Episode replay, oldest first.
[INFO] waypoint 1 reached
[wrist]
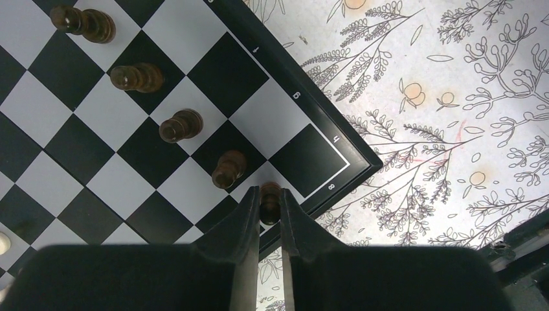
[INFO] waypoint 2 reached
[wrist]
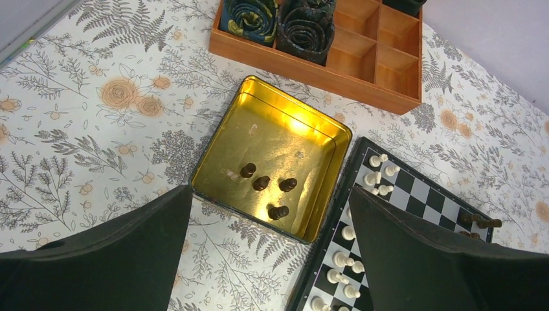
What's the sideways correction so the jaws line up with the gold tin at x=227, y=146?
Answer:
left by 6.5 centimetres
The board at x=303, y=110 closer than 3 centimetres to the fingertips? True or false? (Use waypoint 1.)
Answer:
false
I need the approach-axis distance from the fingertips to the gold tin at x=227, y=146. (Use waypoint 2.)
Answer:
17.9 centimetres
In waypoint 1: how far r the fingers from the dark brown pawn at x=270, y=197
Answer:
1.0 centimetres
